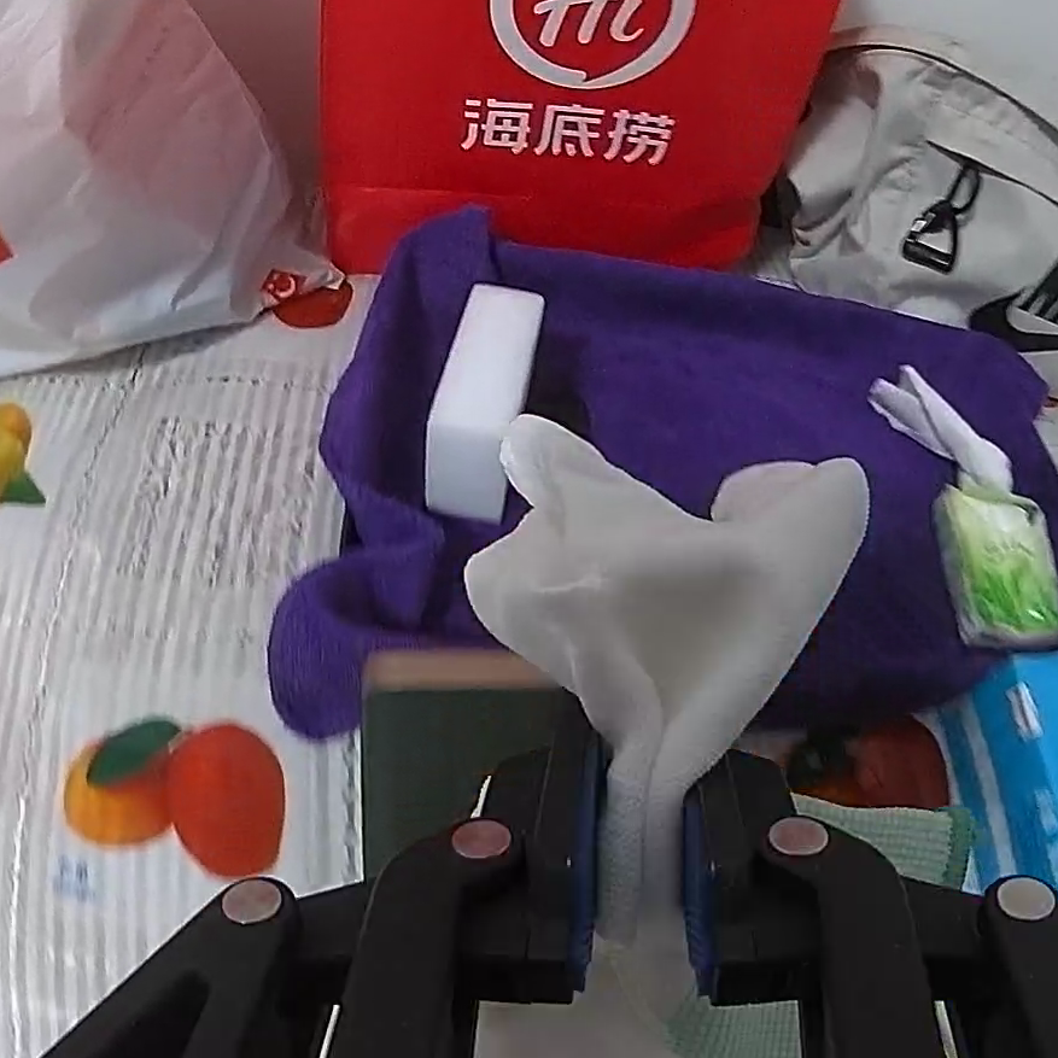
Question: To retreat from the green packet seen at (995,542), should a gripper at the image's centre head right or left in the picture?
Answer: Left

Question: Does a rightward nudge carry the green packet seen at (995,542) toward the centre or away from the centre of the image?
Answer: Away from the centre

